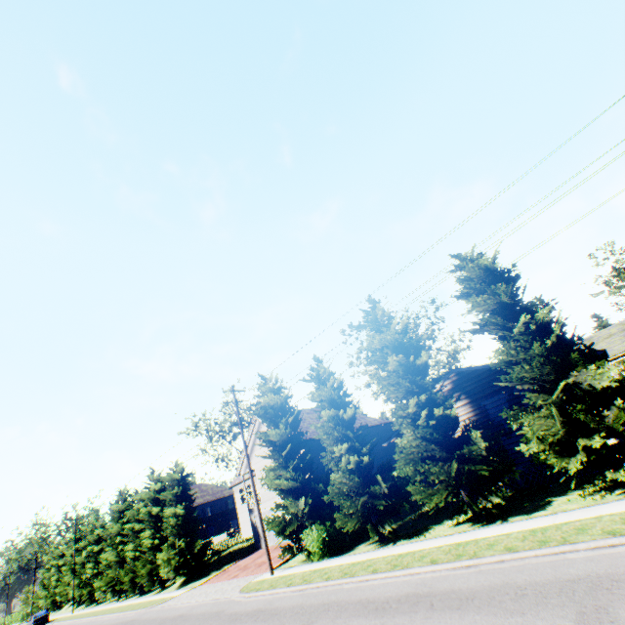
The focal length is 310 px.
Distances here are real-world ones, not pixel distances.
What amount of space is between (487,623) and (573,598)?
1748 millimetres

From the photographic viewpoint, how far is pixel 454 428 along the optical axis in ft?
48.6

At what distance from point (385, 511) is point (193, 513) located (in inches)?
958

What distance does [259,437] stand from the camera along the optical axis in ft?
75.8

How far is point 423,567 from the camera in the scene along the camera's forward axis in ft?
34.3

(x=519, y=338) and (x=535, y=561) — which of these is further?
(x=519, y=338)

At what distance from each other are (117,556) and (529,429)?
49.3 metres

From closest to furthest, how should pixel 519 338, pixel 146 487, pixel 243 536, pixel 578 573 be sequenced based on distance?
pixel 578 573 < pixel 519 338 < pixel 146 487 < pixel 243 536

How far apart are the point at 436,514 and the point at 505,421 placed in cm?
648

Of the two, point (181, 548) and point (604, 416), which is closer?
point (604, 416)

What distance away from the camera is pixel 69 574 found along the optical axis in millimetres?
49969

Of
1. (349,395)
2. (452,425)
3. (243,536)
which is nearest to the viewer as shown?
(452,425)

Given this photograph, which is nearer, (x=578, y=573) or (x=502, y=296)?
(x=578, y=573)

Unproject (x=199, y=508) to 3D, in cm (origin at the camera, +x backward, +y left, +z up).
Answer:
(-6119, 2208, -3834)

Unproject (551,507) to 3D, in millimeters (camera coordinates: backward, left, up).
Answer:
(-11883, -9079, -7408)

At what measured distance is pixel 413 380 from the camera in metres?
16.3

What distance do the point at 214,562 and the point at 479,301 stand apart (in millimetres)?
33656

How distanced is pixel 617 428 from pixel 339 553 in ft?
49.8

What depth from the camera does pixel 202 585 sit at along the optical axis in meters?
25.0

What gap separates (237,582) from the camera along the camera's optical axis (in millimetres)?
20406

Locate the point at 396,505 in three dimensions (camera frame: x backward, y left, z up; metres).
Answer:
(-16.80, -4.54, -10.37)

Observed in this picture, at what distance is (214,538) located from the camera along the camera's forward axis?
54.8 m

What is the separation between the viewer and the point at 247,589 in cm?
1714
